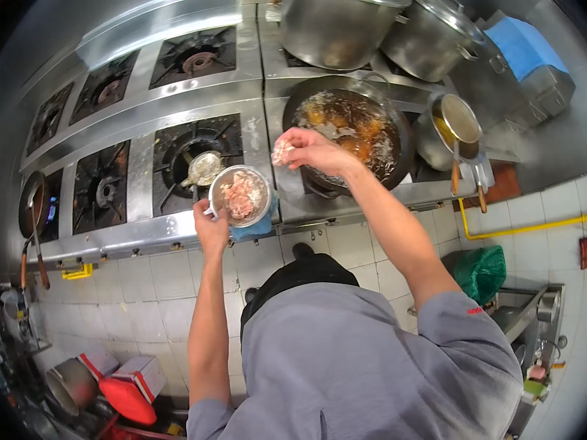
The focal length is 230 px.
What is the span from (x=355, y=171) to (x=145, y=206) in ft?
1.956

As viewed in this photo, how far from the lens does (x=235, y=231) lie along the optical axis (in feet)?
1.934

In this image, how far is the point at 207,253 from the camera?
1.432 feet

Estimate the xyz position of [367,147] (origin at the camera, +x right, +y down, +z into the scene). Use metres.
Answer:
(0.215, -0.215, 0.613)

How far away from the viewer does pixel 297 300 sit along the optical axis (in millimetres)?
395

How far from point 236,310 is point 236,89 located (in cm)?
120.9

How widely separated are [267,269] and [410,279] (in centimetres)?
104.2

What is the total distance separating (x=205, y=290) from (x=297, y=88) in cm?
56.8

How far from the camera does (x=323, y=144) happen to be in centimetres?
38.5

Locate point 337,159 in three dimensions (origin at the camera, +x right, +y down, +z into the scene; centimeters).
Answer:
(7.7, -10.7, 38.3)

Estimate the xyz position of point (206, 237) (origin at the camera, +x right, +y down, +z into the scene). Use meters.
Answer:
(-0.184, 0.037, 0.451)

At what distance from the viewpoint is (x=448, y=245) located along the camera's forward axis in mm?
1490

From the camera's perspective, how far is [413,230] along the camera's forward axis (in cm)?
34.1

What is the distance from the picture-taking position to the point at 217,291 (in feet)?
1.358

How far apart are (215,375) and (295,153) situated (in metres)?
0.431

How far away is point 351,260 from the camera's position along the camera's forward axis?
1.438 m

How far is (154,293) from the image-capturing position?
3.918 feet

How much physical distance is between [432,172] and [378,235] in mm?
534
